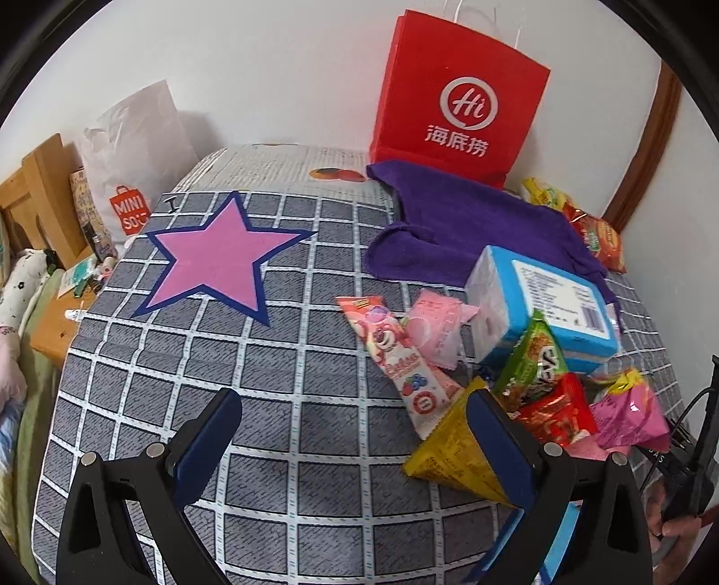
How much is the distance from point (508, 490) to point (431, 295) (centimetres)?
17.4
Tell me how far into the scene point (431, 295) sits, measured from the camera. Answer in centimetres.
22.4
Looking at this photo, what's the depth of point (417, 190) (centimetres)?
35.2
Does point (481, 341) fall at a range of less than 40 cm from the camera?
yes
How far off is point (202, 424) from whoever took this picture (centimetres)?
7.7
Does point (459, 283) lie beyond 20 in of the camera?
no
